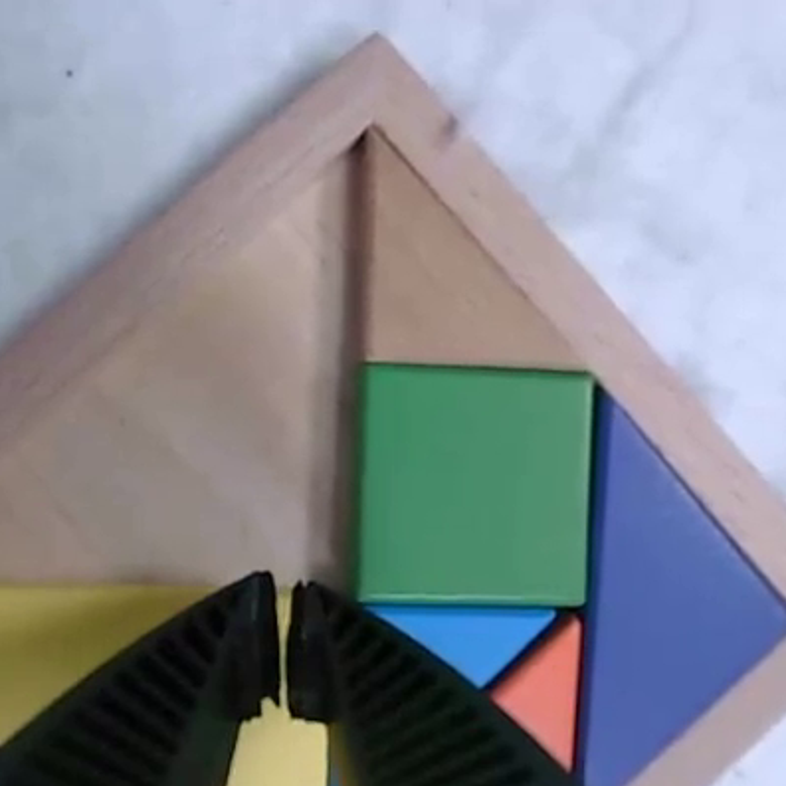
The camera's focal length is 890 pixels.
Moving a pointer rightward across the image, is the dark blue triangle near column 676, row 596 reached after the green square?

yes

If the image is given a quarter turn counterclockwise, would the small light blue triangle near column 468, row 638 end up below or above the yellow triangle near column 24, row 642?

above

From the camera's view, the space between the yellow triangle near column 24, row 642 and the green square lies on which side of the green square, left or right?

left

If the photo were read like a map with north at the top, which of the yellow triangle near column 24, row 642 or the green square would be further south?

the yellow triangle

